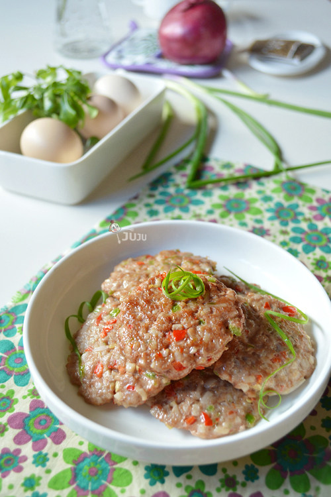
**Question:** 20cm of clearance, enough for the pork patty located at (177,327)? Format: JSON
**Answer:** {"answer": true}

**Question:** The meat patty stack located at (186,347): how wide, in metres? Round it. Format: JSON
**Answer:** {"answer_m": 0.14}

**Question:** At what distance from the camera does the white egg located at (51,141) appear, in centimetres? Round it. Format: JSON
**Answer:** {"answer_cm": 58}

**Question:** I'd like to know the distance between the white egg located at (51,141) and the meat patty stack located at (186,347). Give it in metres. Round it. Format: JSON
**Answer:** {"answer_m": 0.26}

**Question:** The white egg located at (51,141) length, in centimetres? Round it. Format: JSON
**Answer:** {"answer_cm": 5}

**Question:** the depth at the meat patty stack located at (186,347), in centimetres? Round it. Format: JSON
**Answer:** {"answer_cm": 38}

